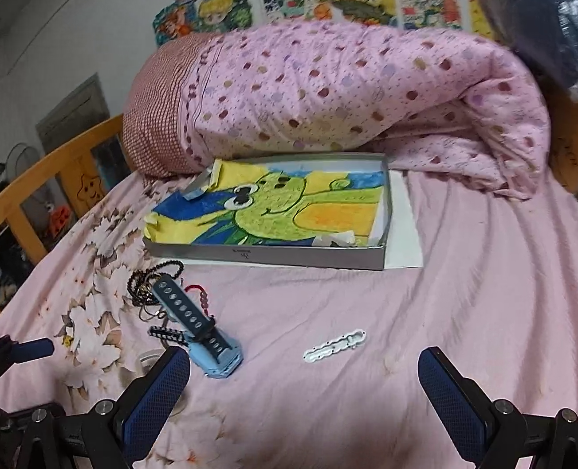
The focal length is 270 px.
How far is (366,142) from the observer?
472 mm

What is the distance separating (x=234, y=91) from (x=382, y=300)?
44.6 centimetres

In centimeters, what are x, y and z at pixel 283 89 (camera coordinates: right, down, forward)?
(-1.2, -24.6, 41.3)

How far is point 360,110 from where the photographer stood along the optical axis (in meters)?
0.38

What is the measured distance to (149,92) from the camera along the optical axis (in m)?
0.54

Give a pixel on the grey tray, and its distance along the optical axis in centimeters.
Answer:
[264, 255], 31.2 centimeters

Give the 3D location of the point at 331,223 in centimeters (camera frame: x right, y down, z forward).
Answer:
(5.7, -1.5, 36.2)

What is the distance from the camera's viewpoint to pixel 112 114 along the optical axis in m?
1.22

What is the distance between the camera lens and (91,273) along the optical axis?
0.38 m

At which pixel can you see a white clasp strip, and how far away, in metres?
(335, 345), 0.219 metres

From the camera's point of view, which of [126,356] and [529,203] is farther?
[529,203]

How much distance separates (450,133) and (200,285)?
47.0cm

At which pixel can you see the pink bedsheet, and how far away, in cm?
[508,316], 18.0 cm

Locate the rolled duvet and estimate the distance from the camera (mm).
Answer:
[353, 94], 366 mm

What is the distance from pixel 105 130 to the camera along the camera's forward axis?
0.61m

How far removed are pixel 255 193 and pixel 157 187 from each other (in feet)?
0.99

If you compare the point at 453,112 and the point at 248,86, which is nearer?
the point at 453,112

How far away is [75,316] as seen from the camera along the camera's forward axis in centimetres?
30.5

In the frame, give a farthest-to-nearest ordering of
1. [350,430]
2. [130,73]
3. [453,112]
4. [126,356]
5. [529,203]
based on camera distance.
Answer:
1. [130,73]
2. [453,112]
3. [529,203]
4. [126,356]
5. [350,430]

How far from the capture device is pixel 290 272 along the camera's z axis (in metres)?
0.30

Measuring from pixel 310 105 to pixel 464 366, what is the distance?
1.314 ft
